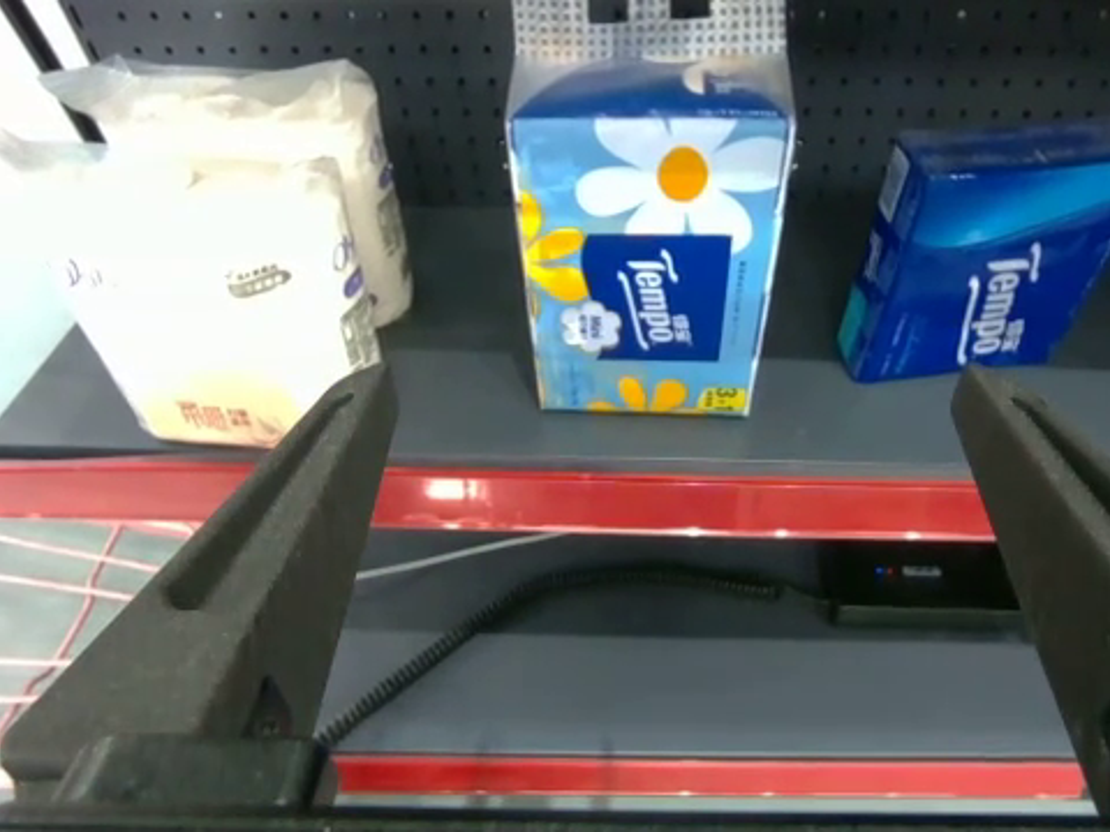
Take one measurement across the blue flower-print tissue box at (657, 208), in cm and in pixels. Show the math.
Real size ≈ 12.8 cm
Edge pixels: (519, 208), (780, 208)
Apparent size = 780 - 519 = 261 px
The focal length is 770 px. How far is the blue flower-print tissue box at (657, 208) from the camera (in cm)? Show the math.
Distance from the camera = focal length × real size / apparent size = 770 × 12.8 / 261 = 37.8 cm
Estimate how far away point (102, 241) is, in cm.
38.2
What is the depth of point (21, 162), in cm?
39.2
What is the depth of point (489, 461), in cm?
46.7
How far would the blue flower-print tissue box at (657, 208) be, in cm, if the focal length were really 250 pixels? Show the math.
Distance from the camera = focal length × real size / apparent size = 250 × 12.8 / 261 = 12.3 cm
